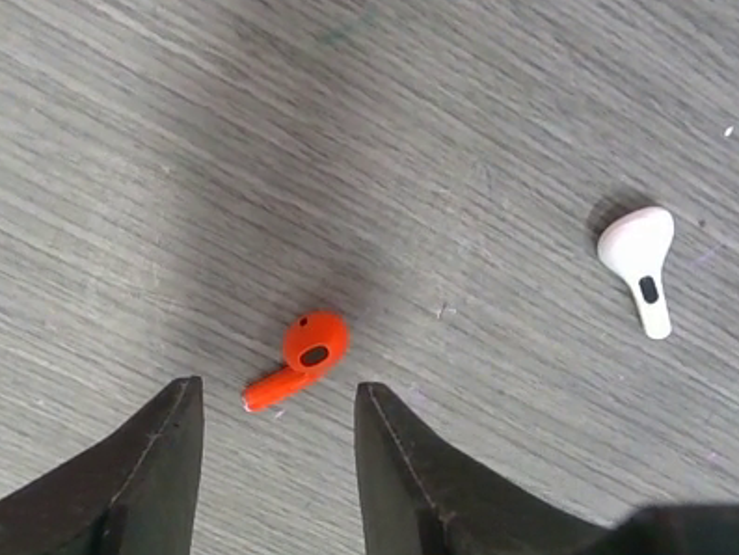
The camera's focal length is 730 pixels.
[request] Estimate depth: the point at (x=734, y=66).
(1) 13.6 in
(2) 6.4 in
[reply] 2
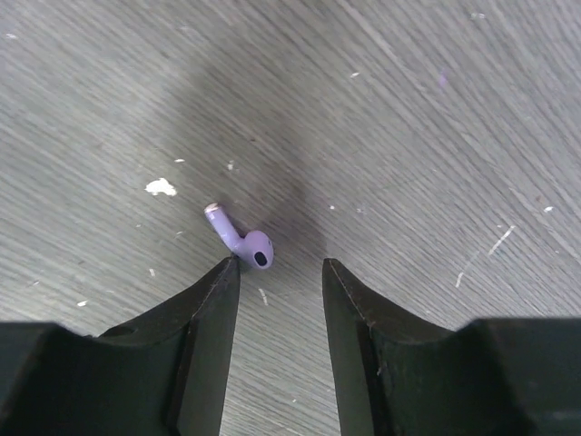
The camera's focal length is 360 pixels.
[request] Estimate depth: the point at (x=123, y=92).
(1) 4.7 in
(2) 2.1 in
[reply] 1
